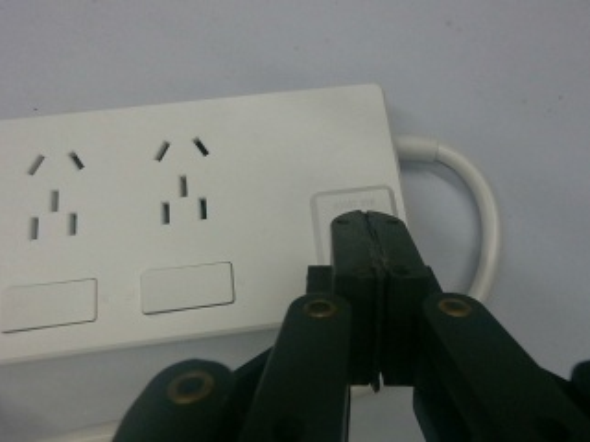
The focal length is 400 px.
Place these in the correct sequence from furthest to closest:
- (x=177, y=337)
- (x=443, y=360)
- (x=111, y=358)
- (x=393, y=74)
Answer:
1. (x=393, y=74)
2. (x=111, y=358)
3. (x=177, y=337)
4. (x=443, y=360)

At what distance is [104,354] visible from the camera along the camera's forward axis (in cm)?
15.5

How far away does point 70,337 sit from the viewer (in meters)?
0.13

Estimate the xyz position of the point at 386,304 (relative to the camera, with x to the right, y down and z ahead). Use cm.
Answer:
(1.8, 1.6, 7.7)

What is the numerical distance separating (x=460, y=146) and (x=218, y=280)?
0.379ft

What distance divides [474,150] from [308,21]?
9.8 centimetres

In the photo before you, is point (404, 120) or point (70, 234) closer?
point (70, 234)

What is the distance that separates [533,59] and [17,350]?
0.23m

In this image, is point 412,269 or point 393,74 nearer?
point 412,269

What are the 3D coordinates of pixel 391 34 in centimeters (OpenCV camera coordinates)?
(4.6, -8.8, 18.5)

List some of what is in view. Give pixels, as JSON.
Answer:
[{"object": "switch", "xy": [354, 205]}]

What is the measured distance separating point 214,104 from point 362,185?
2.48 inches

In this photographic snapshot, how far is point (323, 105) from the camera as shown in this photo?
5.91 inches

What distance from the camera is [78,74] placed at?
18.7 cm

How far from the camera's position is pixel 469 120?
6.78 inches

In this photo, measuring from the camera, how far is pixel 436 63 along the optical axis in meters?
0.18

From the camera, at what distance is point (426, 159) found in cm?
16.1

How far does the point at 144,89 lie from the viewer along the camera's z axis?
0.18 metres
